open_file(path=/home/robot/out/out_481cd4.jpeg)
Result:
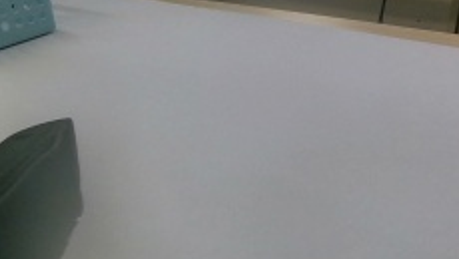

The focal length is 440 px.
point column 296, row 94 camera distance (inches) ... 13
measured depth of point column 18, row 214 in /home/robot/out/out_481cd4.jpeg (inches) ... 3
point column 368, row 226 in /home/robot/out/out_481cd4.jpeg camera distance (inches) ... 8
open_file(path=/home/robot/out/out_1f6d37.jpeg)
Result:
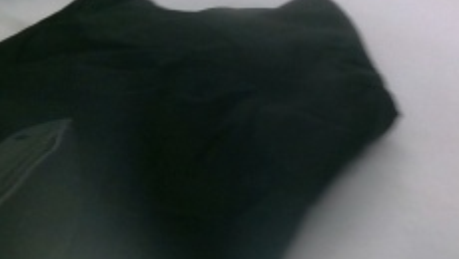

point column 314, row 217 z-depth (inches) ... 7
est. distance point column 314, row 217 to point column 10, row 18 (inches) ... 11
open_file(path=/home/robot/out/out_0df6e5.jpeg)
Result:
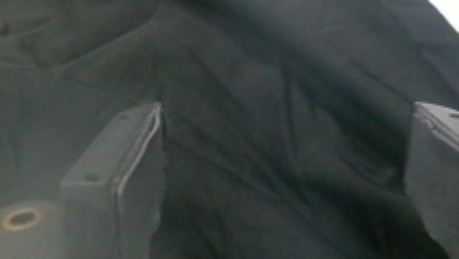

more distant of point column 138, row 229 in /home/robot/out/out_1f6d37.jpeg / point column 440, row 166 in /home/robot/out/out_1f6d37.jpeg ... point column 440, row 166 in /home/robot/out/out_1f6d37.jpeg
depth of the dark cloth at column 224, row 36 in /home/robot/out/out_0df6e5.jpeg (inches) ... 7
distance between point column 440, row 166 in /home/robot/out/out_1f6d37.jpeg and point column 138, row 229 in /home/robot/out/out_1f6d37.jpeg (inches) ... 6
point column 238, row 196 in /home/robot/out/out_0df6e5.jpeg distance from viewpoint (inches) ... 6
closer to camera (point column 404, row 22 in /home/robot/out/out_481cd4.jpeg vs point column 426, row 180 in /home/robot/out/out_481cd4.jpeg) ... point column 426, row 180 in /home/robot/out/out_481cd4.jpeg
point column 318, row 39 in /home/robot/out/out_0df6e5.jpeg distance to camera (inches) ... 7
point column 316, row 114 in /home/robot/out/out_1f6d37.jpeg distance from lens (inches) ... 9
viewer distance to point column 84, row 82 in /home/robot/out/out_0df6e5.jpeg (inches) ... 7
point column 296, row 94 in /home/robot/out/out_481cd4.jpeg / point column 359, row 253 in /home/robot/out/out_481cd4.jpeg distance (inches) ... 6
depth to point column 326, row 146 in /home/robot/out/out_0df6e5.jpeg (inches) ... 6
